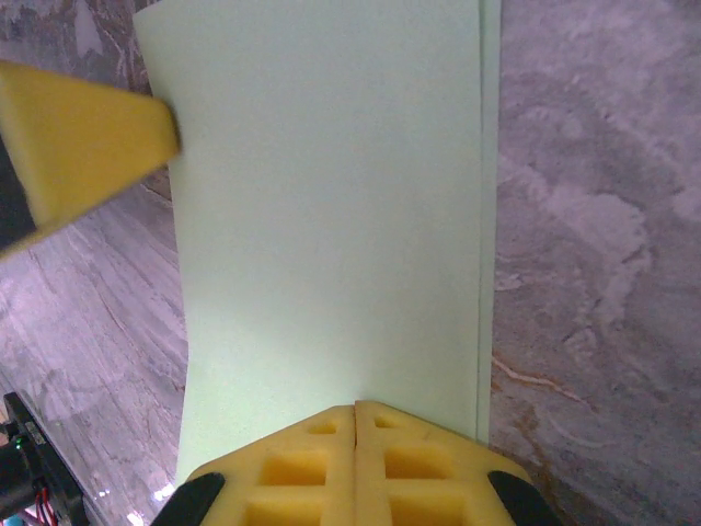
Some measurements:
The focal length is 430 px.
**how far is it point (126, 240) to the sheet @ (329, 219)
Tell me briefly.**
Close to 0.108 meters.

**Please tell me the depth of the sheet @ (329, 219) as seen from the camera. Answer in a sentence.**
The camera is 0.087 meters from the sheet @ (329, 219).

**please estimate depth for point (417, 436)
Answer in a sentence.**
It's about 0.075 meters away.

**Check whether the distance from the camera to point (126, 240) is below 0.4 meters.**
Yes.

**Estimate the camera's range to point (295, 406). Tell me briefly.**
0.111 meters or so.

